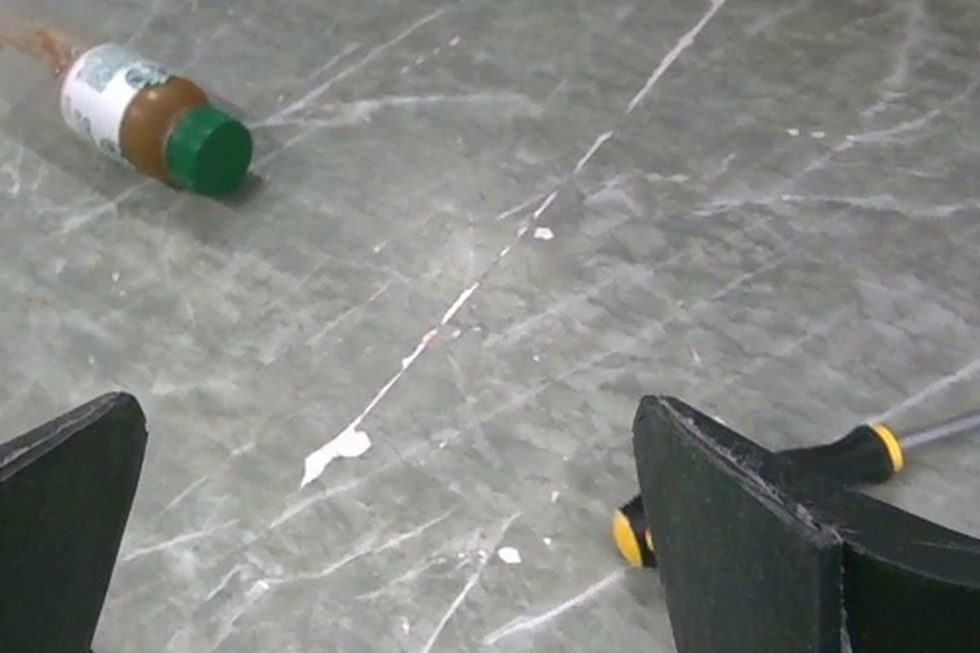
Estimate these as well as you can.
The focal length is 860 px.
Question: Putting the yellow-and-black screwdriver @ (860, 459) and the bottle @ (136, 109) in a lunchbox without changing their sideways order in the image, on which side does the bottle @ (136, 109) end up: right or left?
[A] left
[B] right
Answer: A

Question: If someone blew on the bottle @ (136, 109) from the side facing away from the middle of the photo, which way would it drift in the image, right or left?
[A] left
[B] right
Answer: B

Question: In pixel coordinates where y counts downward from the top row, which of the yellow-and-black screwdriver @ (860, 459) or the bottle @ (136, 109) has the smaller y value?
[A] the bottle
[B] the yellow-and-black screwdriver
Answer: A

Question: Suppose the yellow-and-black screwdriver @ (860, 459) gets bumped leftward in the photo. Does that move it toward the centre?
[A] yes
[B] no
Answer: A

